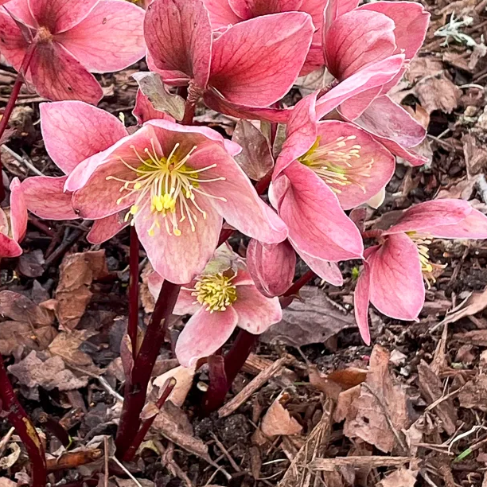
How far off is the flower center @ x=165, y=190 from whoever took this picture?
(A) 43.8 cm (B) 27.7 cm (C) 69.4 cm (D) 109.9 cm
(A) 43.8 cm
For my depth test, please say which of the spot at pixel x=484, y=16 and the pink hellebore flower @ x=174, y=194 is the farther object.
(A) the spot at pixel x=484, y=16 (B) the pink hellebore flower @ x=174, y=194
(A) the spot at pixel x=484, y=16
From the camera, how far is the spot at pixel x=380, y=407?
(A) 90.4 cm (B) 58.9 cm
(B) 58.9 cm
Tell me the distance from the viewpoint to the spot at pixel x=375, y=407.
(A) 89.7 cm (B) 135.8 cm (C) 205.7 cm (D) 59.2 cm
(D) 59.2 cm
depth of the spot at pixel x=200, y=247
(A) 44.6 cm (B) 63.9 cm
(A) 44.6 cm
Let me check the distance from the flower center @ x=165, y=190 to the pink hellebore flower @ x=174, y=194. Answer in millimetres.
3 mm
